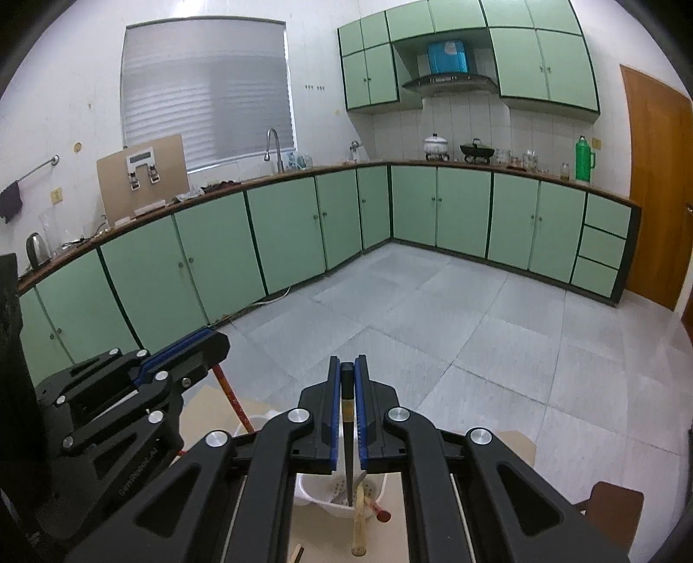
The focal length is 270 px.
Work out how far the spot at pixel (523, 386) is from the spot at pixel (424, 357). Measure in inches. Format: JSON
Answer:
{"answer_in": 18.9}
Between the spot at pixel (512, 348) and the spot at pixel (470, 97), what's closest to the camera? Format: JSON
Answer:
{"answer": "spot at pixel (512, 348)"}
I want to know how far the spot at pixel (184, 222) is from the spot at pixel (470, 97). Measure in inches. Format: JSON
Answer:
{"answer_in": 98.1}
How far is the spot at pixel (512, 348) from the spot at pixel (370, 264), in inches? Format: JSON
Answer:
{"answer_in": 49.6}
